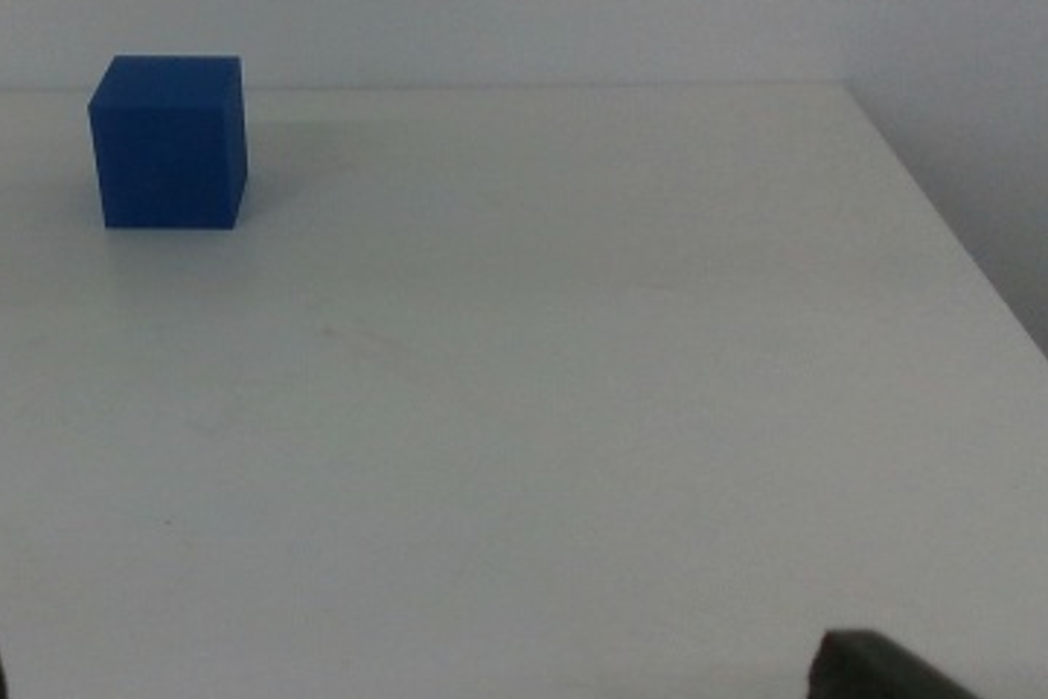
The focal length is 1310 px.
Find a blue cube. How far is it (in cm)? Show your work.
Position in the image: (170, 141)
Endpoints: (167, 56), (167, 228)
Apparent size = 228 - 56 = 172 px
Actual size: about 6.8 cm
Depth = focal length * actual size / apparent size = 1310 * 6.8 / 172 = 51.8 cm
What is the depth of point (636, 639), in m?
0.330
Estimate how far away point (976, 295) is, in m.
0.465
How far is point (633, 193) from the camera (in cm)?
54.0
